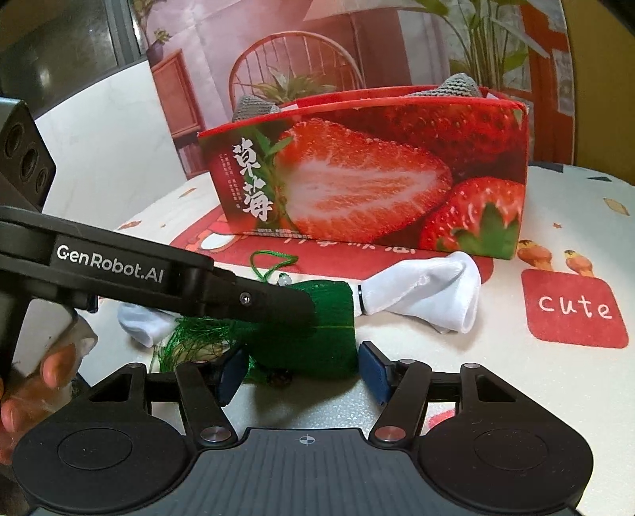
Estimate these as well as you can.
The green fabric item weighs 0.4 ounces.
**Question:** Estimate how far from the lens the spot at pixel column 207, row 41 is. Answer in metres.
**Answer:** It's roughly 0.660 m from the lens.

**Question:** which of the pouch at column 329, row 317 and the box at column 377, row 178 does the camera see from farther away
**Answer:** The box is further.

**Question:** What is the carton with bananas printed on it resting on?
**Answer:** It shows strawberries, not bananas; it's on a table.

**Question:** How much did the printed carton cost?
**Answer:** I can't tell the carton's price from the photo.

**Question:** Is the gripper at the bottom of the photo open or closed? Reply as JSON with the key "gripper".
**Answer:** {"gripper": "open"}

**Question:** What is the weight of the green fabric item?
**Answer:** 0.4 ounces

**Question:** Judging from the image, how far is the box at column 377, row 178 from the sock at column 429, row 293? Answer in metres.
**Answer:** Around 0.107 m, point to point.

